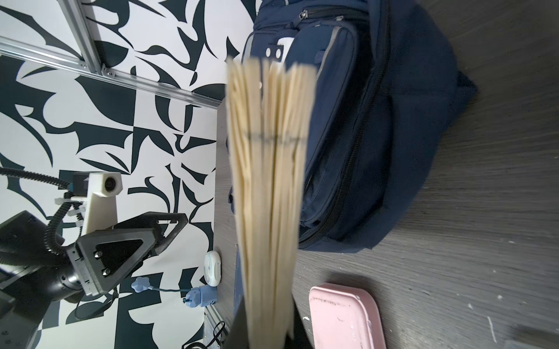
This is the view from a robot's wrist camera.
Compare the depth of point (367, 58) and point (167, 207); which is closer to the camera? point (367, 58)
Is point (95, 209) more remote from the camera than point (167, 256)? no
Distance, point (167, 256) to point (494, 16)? 90.2 centimeters
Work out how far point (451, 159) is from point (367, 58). 11.9 centimeters
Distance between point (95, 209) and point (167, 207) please 52.4 centimeters
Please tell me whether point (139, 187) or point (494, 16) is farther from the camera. point (139, 187)
